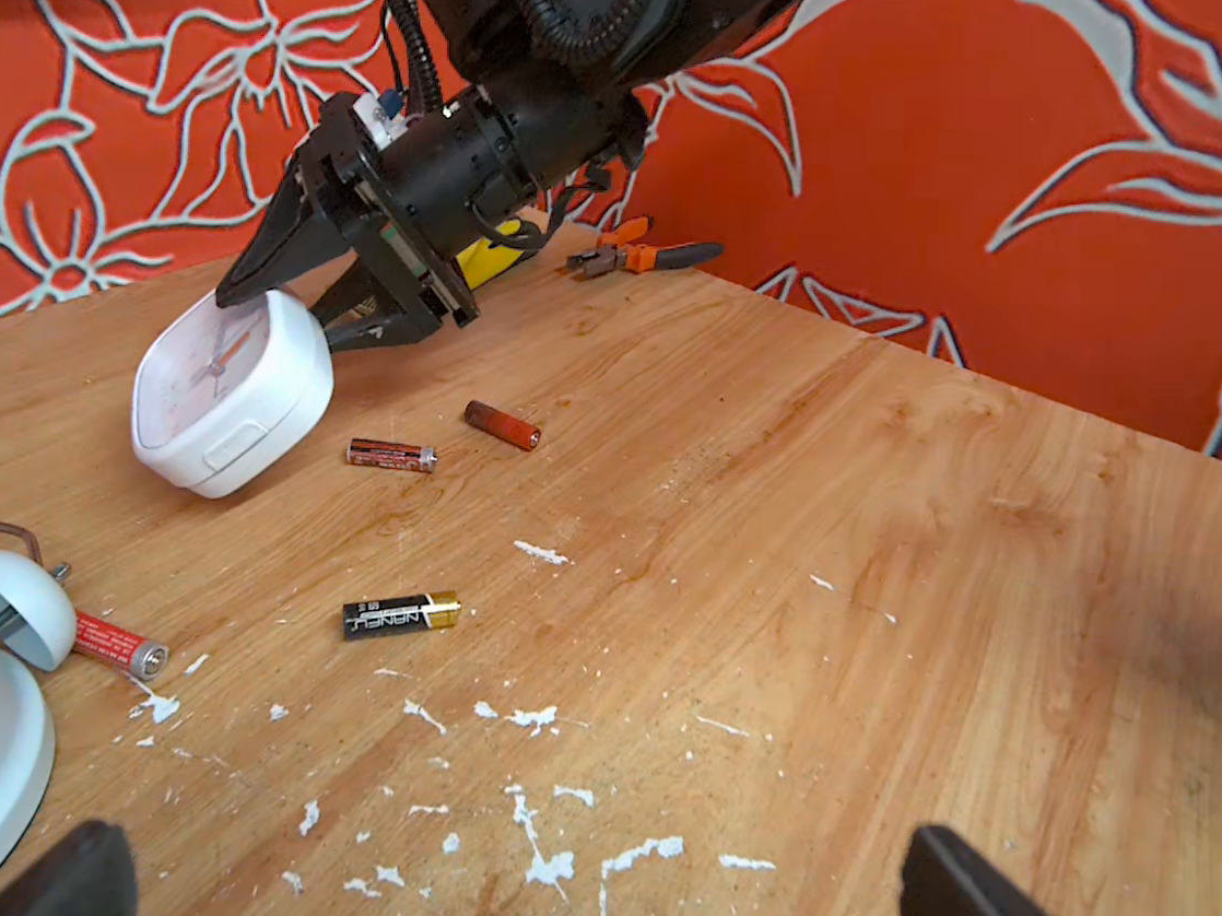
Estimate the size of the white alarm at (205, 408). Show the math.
Actual span ≈ 10.1 cm
Edge pixels: (144, 464), (312, 313)
Apparent span = sqrt((312 - 144)^2 + (464 - 313)^2) = 226 px
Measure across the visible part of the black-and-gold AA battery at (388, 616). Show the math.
Actual span ≈ 4.9 cm
Edge pixels: (342, 622), (459, 607)
Apparent span = sqrt((459 - 342)^2 + (622 - 607)^2) = 118 px
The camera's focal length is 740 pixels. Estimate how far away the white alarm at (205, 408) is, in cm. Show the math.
Distance from the camera = focal length * actual span / apparent span = 740 * 10.1 / 226 = 33.1 cm
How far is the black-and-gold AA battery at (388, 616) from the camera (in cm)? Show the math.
Distance from the camera = focal length * actual span / apparent span = 740 * 4.9 / 118 = 30.7 cm
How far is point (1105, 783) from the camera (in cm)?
28.4
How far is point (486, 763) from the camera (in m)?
0.274
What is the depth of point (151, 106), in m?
0.578
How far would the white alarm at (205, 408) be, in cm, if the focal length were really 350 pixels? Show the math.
Distance from the camera = focal length * actual span / apparent span = 350 * 10.1 / 226 = 15.6 cm
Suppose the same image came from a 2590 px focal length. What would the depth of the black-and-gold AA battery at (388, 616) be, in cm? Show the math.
Distance from the camera = focal length * actual span / apparent span = 2590 * 4.9 / 118 = 107.6 cm
